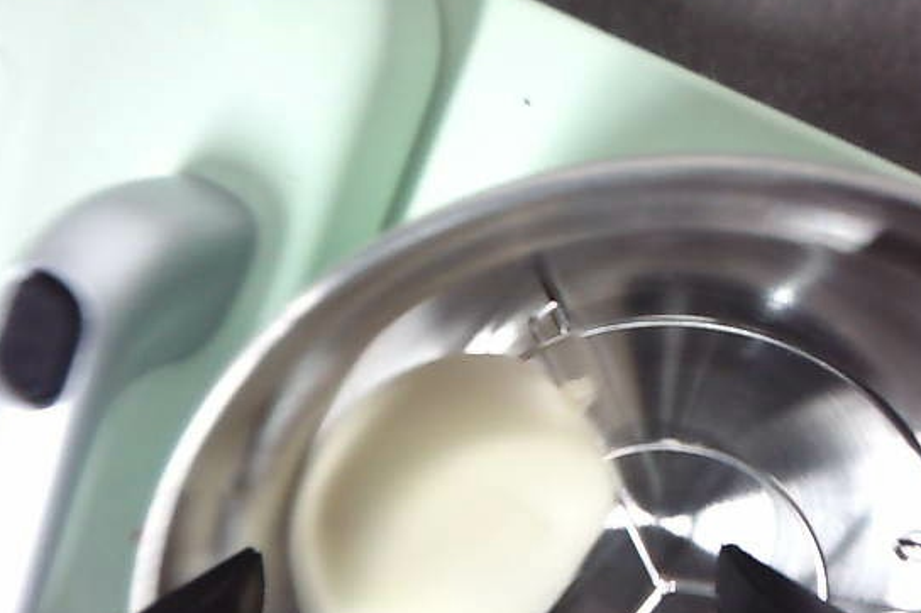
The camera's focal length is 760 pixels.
Question: In the picture from the camera on the wrist, what's the up/down difference between the steel pot at (781, 197) and the gripper's direction line? Use inches. No need to be exact. Reply in plain English.
Answer: Viewed through the wrist-mounted camera, the steel pot at (781, 197) is displaced vertically from the gripper's boresight by 2 inches up.

Question: So is the steel pot at (781, 197) left of the fingers, or right of them? Reply in plain English.
Answer: In the photo, the steel pot at (781, 197) is found to the right of the gripper.

Question: So if I just push forward from here, do I pass within 0.83 inches of the smooth cream-white bun at (442, 529)?
Answer: Yep.

